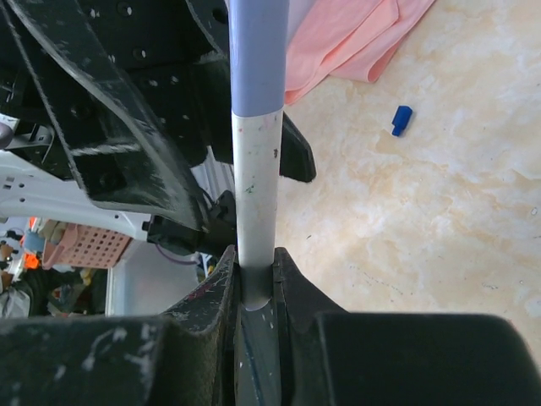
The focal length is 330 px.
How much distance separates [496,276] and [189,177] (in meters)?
0.27

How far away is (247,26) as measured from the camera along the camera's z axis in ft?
0.21

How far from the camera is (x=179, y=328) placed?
3.3 centimetres

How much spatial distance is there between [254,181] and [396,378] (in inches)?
2.57

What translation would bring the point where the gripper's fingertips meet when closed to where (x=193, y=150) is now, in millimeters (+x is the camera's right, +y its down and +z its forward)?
(-36, -48, 19)

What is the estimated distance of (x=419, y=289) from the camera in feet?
1.02

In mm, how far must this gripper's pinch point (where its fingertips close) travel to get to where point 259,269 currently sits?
35

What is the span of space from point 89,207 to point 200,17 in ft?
1.21

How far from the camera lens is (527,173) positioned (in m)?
0.27

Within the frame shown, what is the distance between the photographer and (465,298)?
0.28m

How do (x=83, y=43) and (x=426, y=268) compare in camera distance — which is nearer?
(x=83, y=43)

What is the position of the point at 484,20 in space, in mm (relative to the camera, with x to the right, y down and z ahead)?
(224, -193, 342)

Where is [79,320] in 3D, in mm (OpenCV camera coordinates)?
(-19, 12, 33)

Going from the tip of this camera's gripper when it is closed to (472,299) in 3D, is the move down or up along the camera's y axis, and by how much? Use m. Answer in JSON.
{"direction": "down", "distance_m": 0.058}

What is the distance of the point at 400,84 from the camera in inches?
15.81

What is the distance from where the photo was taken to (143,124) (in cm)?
10.1

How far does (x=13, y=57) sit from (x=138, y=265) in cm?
73.7

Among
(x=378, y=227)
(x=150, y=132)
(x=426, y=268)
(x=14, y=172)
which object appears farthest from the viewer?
(x=14, y=172)

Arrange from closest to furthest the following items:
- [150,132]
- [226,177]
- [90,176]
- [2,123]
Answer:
[150,132] → [90,176] → [2,123] → [226,177]

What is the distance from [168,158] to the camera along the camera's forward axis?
100mm

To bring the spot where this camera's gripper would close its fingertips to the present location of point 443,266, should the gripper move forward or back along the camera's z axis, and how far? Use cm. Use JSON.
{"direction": "forward", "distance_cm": 15.1}

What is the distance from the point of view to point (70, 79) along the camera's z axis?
126 millimetres

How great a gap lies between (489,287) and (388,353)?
0.29 m

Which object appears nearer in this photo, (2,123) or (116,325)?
(116,325)

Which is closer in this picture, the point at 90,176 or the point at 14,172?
the point at 90,176

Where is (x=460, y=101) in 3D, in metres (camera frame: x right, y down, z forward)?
(0.195, -0.107, 0.336)

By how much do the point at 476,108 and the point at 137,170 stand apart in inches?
13.05
